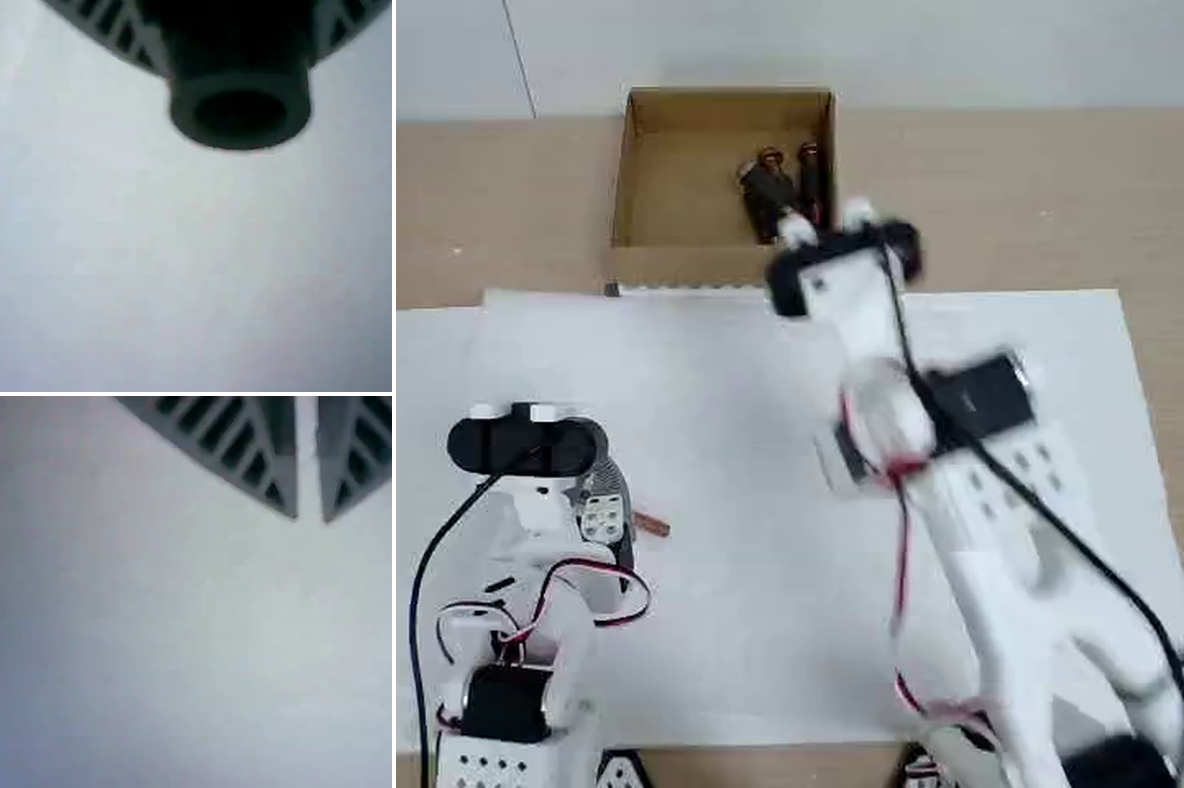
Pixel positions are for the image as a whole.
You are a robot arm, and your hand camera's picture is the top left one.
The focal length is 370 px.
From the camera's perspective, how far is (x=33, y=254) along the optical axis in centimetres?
25.7

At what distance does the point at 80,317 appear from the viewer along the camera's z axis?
265 millimetres

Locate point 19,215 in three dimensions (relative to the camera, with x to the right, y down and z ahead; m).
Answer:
(-0.122, 0.013, 0.251)

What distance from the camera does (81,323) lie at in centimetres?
26.6

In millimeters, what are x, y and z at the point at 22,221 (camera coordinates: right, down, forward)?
(-120, 18, 252)

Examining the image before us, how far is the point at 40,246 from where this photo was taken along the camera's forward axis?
0.837ft

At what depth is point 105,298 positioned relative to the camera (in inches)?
10.33

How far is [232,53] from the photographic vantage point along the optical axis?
2.17 inches

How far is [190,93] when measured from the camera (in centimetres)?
5.8

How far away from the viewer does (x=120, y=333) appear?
0.27 meters
